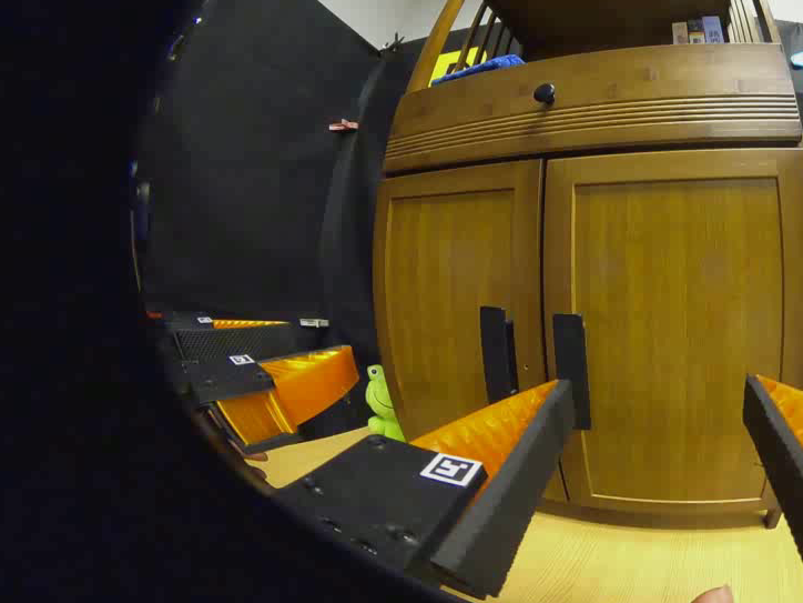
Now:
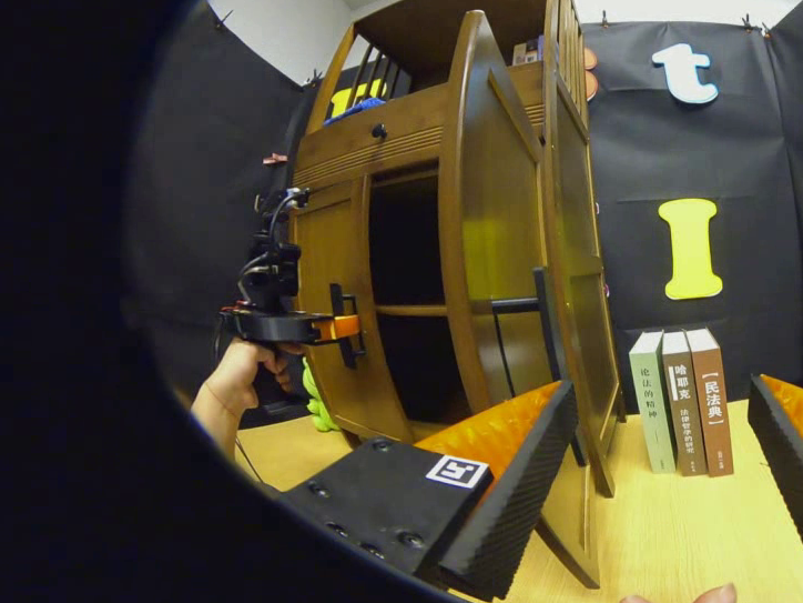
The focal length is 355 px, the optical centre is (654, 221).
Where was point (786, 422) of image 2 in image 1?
on the gripper
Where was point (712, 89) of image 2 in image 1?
out of view
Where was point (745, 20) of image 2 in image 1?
out of view
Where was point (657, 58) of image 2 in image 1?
[796, 60]
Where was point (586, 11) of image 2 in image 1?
hidden
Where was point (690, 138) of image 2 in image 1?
out of view
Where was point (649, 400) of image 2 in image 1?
out of view
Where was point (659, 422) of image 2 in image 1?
out of view
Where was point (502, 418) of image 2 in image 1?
on the gripper
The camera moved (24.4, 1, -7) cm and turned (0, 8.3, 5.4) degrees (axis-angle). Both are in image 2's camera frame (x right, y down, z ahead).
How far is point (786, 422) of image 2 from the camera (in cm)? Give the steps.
Same point in image 1: it moves with the camera, so can't triangulate
Estimated depth: about 9.7 cm
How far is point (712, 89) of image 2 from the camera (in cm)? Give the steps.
Same point in image 1: out of view, so can't triangulate
Estimated depth: about 110.5 cm
